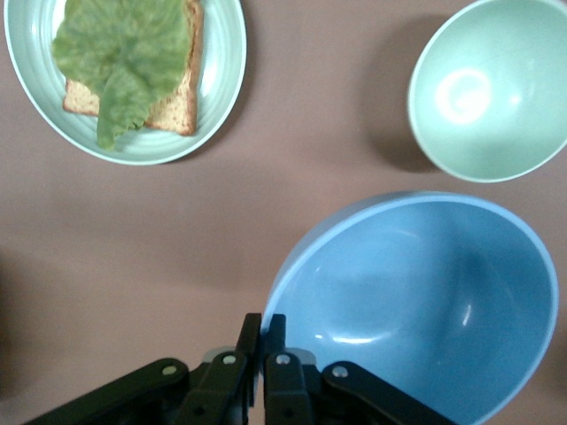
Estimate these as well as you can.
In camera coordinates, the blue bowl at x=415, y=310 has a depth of 19.7 cm.
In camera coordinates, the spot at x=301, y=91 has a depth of 31.2 cm.
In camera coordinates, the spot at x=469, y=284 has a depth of 18.3 cm.
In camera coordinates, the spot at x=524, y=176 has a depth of 32.8 cm.
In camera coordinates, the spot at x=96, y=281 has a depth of 37.3 cm.
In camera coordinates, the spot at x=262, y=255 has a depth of 35.7 cm.
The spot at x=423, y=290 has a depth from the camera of 19.3 cm.
